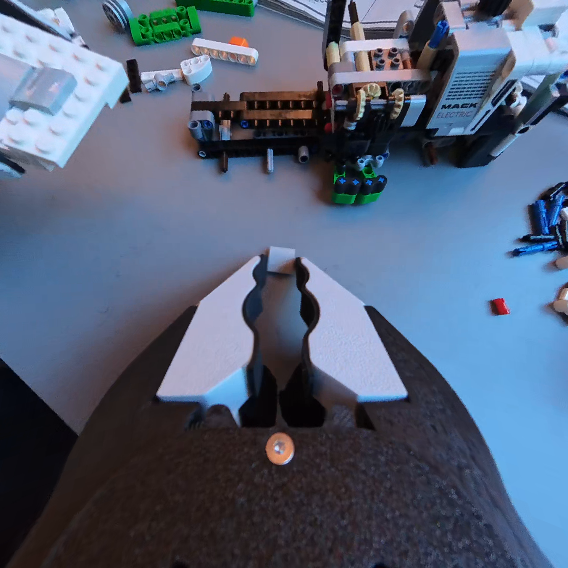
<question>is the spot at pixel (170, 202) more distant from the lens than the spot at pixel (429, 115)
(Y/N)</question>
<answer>Y</answer>
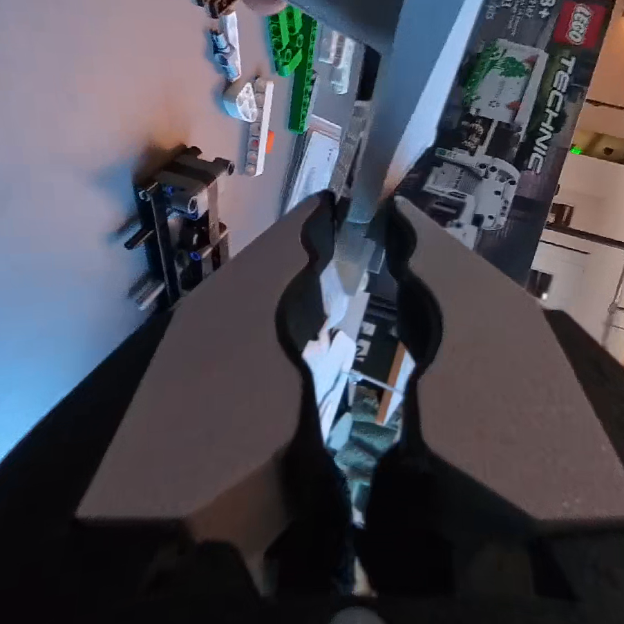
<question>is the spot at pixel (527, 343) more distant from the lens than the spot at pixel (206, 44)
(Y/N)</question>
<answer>N</answer>
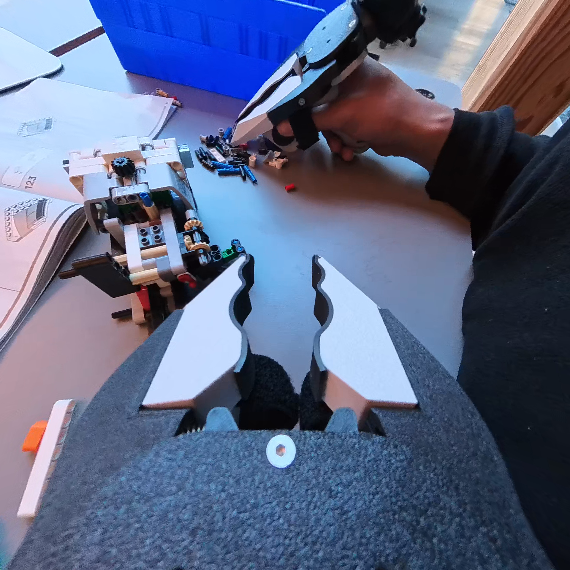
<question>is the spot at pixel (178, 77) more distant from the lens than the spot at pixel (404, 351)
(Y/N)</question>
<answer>Y</answer>
